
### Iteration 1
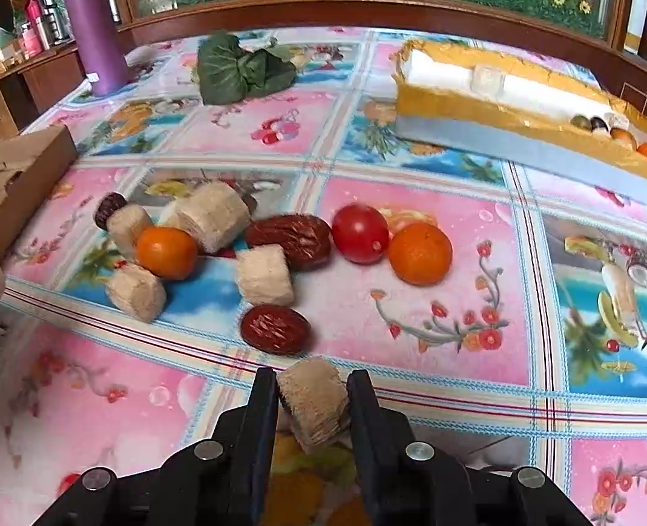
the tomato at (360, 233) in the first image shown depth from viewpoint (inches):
7
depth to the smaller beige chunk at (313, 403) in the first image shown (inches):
4

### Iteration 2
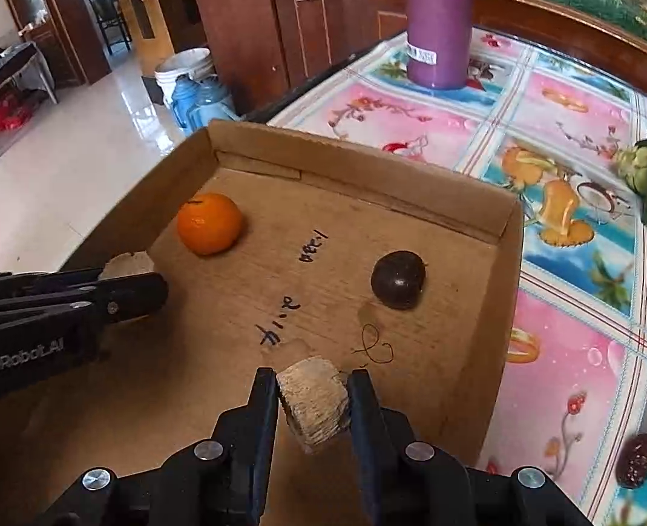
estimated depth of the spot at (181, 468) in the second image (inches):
3
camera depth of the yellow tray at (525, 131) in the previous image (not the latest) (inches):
9
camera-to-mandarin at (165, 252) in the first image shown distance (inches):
7
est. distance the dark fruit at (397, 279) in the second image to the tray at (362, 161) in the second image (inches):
3
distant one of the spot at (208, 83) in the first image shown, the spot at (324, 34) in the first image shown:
spot at (324, 34) in the first image shown
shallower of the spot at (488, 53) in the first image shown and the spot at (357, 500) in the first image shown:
spot at (357, 500) in the first image shown
